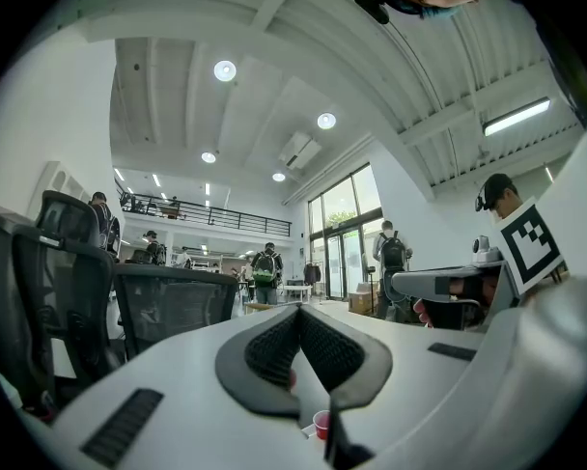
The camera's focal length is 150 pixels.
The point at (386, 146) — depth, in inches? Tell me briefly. Looking through the camera, the point at (386, 146) is about 56.4 in away.
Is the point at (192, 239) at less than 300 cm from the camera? no
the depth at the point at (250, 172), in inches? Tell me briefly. The distance from the camera to the point at (250, 172) is 215.5 in.
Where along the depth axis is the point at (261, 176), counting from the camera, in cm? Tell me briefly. In this image, the depth of the point at (261, 176) is roughly 568.2 cm.
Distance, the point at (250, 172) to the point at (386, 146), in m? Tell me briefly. From the point at (250, 172) to the point at (386, 146) it is 5.141 m.
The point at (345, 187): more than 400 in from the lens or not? no
